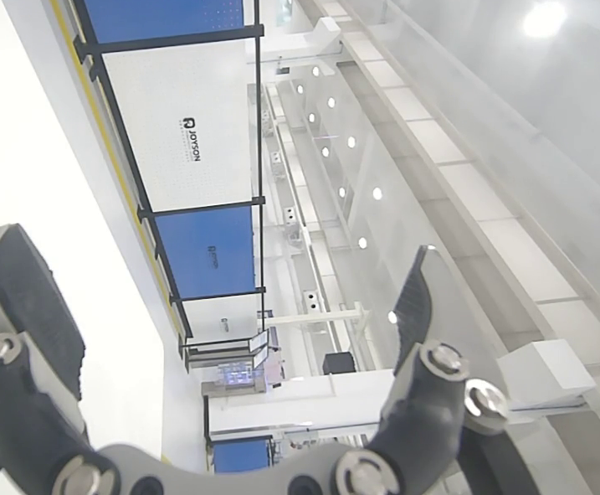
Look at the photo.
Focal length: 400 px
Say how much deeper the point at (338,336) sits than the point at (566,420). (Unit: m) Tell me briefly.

Estimated 1.8 metres.

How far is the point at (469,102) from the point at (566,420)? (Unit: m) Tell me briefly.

Approximately 4.0 metres.

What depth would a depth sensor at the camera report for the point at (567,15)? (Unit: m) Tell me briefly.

I'd estimate 4.5 metres.

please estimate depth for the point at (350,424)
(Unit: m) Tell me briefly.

It's about 4.4 metres away.

